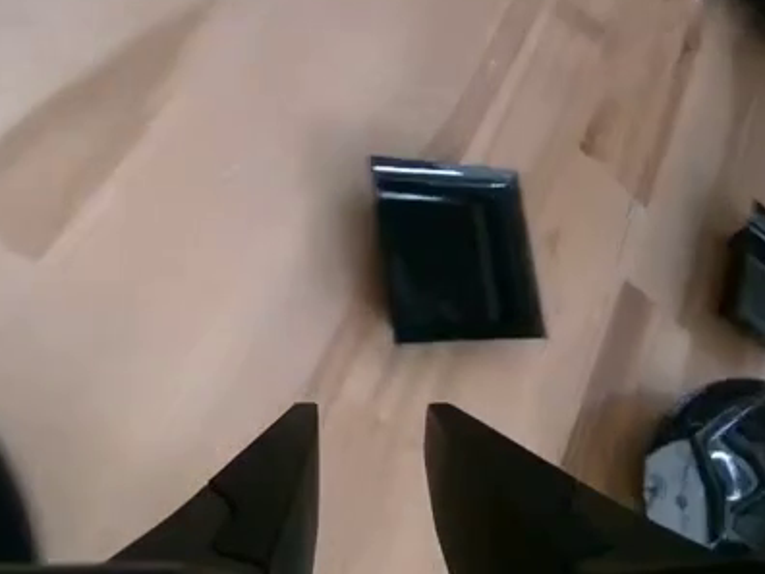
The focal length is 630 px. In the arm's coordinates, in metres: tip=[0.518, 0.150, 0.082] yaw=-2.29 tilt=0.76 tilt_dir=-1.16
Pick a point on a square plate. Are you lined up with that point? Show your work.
Square plate: at (458, 246)
Spot straight below the gripper: (249, 466)
Offset right in the image ≈ 0.069 m
Offset up in the image ≈ 0.078 m
Image right, in the arm's axes = (cos(yaw), sin(yaw)) = (cos(-2.29), sin(-2.29)) = (-0.659, -0.752)
Image up, in the arm's axes = (-sin(yaw), cos(yaw)) = (0.752, -0.659)
Move = offset right * image right + offset up * image up = 0.069 * (-0.659, -0.752) + 0.078 * (0.752, -0.659) = (0.013, -0.103) m
Target = tip + move = (0.518, 0.150) + (0.013, -0.103) = (0.531, 0.047) m
Distance to move = sqrt(0.013^2 + (-0.103)^2) = 0.104 m
Lined up (within 0.02 m)? 0.104 >= 0.02, so no
